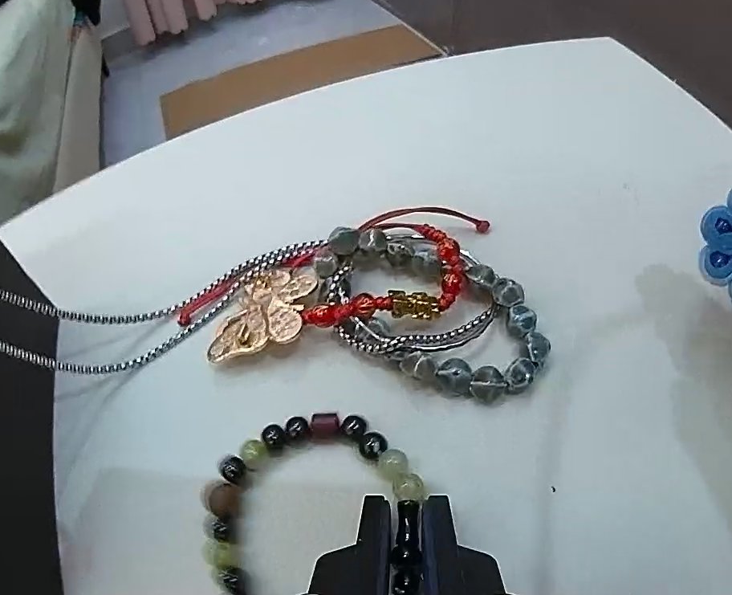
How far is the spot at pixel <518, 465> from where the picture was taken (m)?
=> 0.124 metres
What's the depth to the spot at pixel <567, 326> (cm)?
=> 14.9 centimetres
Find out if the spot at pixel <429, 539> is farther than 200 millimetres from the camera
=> No
